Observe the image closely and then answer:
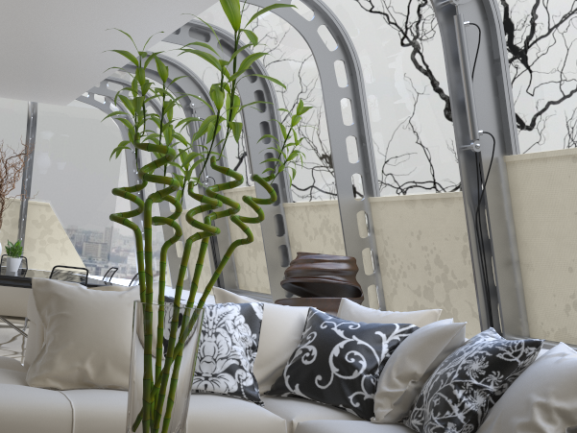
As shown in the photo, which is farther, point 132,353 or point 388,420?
point 388,420

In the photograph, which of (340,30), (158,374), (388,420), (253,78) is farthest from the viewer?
(253,78)

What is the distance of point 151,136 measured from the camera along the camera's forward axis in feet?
8.78

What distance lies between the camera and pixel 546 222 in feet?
16.5

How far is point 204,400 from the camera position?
360cm

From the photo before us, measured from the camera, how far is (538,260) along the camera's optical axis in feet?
16.9

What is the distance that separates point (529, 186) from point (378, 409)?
2.11 m

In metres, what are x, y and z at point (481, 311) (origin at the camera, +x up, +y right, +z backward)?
(-0.59, 1.18, -5.32)

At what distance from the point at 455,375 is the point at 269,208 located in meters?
4.94

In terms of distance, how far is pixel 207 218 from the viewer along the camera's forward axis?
2.47 meters

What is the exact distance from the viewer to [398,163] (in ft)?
21.0

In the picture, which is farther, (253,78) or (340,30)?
(253,78)

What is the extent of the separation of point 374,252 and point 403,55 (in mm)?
1572

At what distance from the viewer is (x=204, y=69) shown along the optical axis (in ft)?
29.4

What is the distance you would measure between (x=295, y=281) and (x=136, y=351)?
342 cm

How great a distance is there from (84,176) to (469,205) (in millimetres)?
8080

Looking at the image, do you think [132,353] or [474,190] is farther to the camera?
[474,190]

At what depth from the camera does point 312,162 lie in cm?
760

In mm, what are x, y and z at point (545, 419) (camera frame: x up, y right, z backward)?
(-659, 833, -2816)

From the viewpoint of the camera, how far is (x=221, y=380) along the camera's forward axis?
374 cm

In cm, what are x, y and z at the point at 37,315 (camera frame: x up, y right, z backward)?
(-48, -121, -404)

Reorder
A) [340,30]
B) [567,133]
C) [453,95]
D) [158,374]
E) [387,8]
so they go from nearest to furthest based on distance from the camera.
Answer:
[158,374] < [567,133] < [453,95] < [387,8] < [340,30]

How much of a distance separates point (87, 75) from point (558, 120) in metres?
5.38
